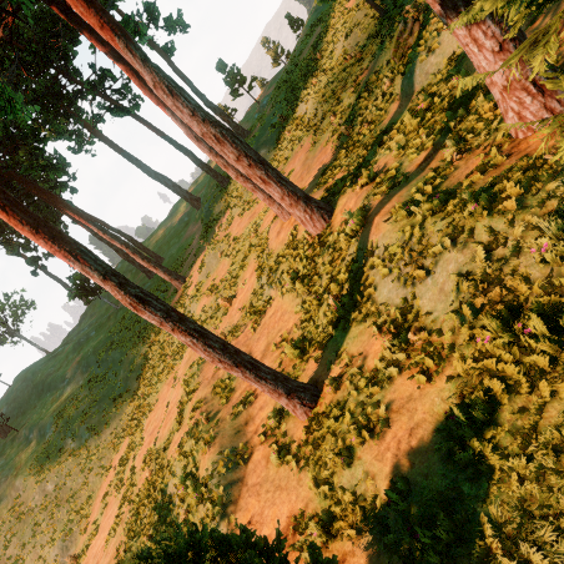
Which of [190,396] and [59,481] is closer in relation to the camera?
[190,396]

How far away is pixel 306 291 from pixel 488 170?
21.1 ft

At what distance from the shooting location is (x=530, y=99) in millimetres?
7464

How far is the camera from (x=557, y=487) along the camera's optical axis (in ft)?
14.6

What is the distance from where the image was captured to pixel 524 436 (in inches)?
195

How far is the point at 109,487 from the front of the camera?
2319 centimetres

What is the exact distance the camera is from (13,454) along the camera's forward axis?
3462 cm

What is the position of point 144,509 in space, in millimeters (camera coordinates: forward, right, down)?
(15573, -5779, 9555)

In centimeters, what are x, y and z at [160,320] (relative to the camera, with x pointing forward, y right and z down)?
(838, -259, 84)

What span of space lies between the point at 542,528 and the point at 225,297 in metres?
16.9

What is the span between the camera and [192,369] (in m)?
18.0

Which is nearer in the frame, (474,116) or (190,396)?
(474,116)

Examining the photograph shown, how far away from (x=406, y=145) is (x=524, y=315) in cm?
813

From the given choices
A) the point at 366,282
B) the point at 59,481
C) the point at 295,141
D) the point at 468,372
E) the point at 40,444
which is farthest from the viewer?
the point at 40,444

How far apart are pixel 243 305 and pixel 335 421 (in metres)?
10.9

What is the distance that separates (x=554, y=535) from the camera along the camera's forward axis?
13.6 ft

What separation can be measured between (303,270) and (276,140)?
58.2 ft

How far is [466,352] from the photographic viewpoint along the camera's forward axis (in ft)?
20.4

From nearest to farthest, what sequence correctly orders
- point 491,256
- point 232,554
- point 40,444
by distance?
point 232,554 < point 491,256 < point 40,444

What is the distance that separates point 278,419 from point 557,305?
23.1 ft

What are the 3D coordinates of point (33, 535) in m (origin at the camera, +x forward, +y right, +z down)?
(25.65, -17.44, 17.79)

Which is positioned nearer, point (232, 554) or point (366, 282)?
point (232, 554)

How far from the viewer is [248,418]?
467 inches
